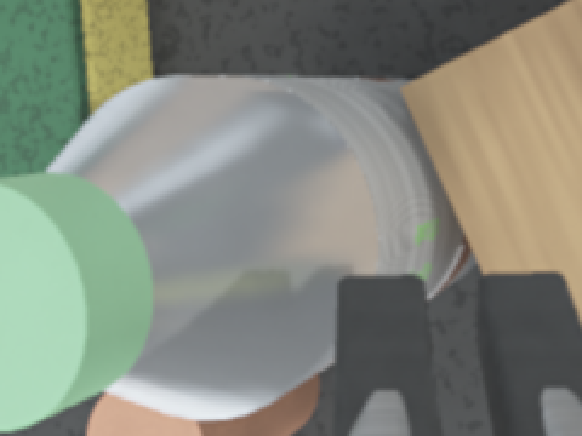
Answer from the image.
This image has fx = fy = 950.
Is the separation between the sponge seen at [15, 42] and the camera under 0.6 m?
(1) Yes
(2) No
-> (1)
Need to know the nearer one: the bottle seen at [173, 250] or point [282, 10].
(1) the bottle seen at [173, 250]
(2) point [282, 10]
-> (1)
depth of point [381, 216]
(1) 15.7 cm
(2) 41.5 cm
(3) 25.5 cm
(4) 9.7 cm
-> (1)
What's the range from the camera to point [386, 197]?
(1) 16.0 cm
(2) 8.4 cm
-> (1)
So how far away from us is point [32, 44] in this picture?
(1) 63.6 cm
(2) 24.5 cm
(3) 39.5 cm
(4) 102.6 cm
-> (2)
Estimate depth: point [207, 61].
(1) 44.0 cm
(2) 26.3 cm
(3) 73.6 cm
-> (2)
